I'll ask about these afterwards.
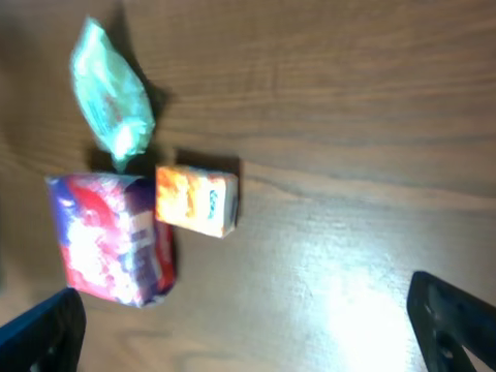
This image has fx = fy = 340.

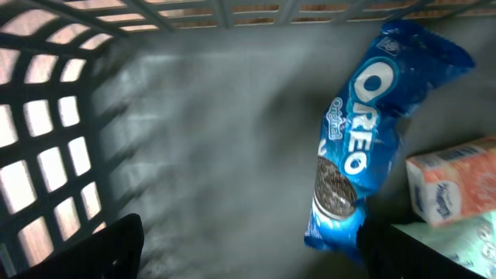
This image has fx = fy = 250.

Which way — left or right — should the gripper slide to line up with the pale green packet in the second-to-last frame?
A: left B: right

A

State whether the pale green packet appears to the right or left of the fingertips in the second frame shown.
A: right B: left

A

